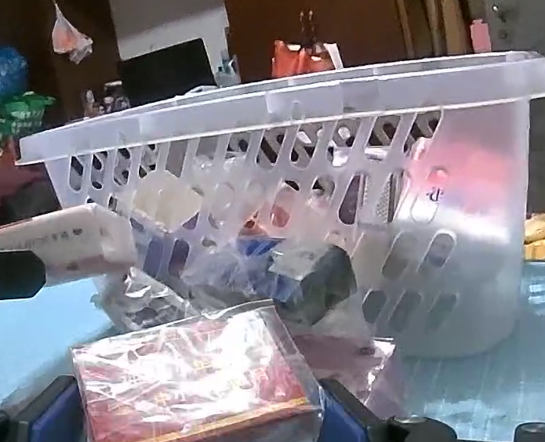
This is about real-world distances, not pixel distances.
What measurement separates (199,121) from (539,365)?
18.5 cm

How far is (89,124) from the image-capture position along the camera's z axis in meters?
0.28

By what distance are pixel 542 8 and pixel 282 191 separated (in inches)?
96.95

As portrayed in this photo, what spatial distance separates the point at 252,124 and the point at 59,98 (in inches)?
126.37

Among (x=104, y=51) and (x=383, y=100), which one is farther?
(x=104, y=51)

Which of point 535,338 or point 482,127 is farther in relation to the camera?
point 535,338

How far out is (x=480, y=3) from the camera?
7.759 feet

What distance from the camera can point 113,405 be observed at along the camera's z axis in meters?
0.12

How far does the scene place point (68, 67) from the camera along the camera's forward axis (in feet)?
10.36

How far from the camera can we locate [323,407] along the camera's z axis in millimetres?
116

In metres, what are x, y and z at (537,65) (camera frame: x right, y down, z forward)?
(0.105, -0.061, 0.208)

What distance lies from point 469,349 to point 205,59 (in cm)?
288.4

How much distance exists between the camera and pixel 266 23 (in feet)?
8.12

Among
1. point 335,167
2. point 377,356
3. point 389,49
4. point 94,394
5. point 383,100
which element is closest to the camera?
point 94,394

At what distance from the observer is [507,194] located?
232 millimetres

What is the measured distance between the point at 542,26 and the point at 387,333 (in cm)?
244.7

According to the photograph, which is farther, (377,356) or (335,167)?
(335,167)

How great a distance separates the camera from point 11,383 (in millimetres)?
298

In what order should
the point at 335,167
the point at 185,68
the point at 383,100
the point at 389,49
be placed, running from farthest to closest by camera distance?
1. the point at 185,68
2. the point at 389,49
3. the point at 335,167
4. the point at 383,100

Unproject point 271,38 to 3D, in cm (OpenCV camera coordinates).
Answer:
(0.9, -79.8, 248.5)

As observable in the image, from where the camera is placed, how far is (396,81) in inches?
8.37

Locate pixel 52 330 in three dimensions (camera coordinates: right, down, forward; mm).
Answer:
(-146, 73, 367)

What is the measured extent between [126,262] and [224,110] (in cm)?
7.5
